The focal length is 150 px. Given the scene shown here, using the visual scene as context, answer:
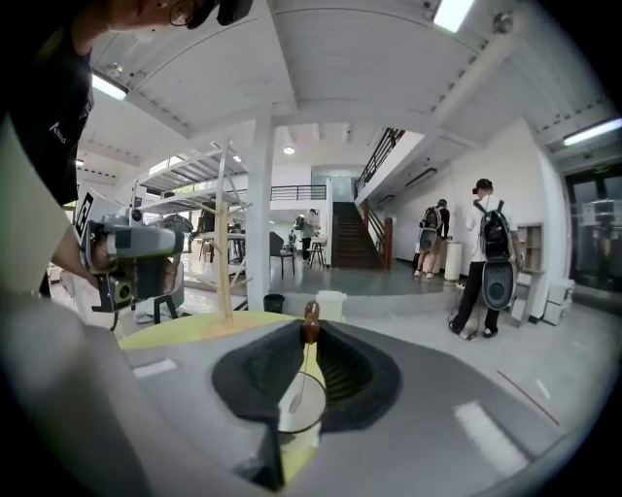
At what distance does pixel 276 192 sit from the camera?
25.444 ft

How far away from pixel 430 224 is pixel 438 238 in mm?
376

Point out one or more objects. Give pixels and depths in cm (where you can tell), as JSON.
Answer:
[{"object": "thin spoon", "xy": [307, 334]}, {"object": "cup", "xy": [297, 400]}, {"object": "stand", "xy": [224, 261], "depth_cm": 35.0}]

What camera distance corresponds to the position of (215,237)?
1275 millimetres

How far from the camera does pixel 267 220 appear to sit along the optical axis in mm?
1910

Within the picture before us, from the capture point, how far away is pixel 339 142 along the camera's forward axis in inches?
272.74

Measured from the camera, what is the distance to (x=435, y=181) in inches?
119.79

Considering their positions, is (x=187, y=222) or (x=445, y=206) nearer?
(x=187, y=222)

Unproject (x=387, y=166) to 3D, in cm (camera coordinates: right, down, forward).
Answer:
(197.7, -211.5, 330.4)

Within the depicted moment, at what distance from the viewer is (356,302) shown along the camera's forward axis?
1.883 metres

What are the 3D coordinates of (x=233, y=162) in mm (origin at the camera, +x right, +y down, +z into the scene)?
(-962, -1045, 1537)

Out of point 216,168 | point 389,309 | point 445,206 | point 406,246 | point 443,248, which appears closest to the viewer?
point 216,168

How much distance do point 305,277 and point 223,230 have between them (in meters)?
2.517

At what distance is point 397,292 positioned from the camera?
6.325 ft

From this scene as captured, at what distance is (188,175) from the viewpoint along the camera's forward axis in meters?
1.638

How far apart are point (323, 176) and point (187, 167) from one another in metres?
7.374

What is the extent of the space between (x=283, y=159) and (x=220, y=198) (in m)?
7.580

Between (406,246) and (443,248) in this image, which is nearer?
(443,248)
